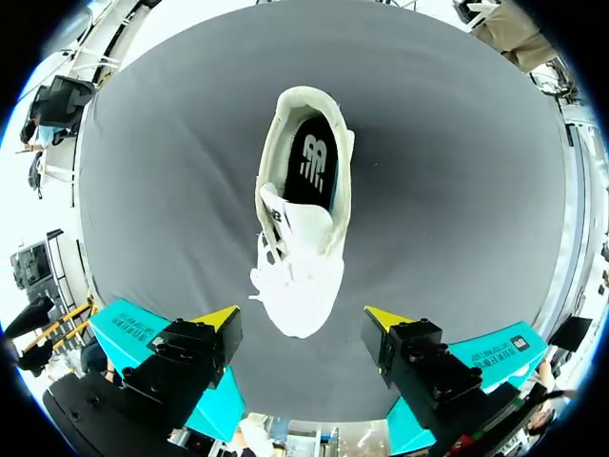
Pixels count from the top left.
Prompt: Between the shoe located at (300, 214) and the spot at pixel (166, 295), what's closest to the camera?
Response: The nearer to the camera, of the shoe located at (300, 214) and the spot at pixel (166, 295), is the shoe located at (300, 214).

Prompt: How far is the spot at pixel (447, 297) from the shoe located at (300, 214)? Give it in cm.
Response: Measured point to point, the spot at pixel (447, 297) and the shoe located at (300, 214) are 29.1 cm apart.

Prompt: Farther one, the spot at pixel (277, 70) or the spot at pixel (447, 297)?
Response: Measured from the camera, the farther of the spot at pixel (277, 70) and the spot at pixel (447, 297) is the spot at pixel (447, 297).

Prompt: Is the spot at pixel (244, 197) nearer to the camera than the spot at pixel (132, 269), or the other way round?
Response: Looking at the spot at pixel (132, 269) and the spot at pixel (244, 197), the camera sits closer to the spot at pixel (244, 197).

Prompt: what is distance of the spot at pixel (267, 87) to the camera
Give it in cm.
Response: The camera sees the spot at pixel (267, 87) at a depth of 22.2 cm.

